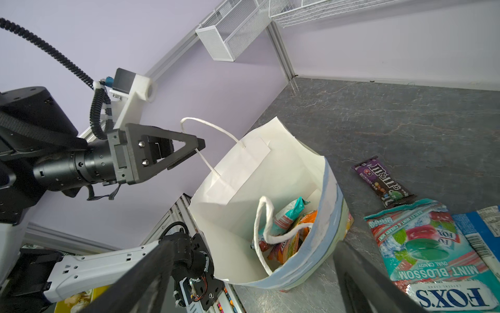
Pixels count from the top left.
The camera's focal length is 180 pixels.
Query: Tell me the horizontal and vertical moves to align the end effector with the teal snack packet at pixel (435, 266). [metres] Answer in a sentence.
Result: I'd say 0.284m right and 0.182m down.
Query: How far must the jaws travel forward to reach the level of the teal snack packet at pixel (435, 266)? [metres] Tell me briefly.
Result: About 0.109m, forward only.
